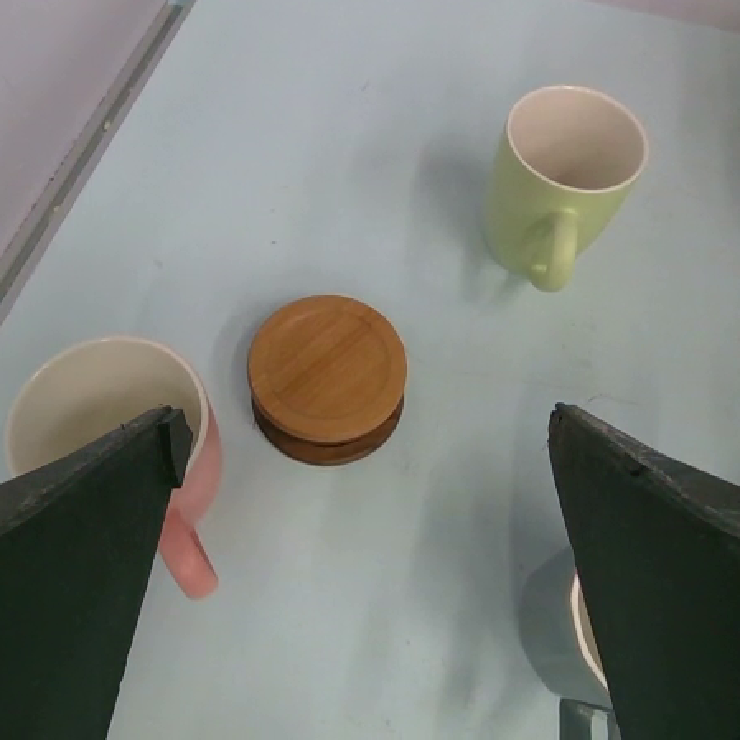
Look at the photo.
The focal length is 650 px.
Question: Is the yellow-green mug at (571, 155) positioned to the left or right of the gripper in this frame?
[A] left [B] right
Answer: [B]

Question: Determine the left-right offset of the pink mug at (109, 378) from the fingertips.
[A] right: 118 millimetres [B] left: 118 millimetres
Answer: [B]

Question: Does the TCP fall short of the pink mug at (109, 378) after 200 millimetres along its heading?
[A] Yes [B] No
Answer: [B]

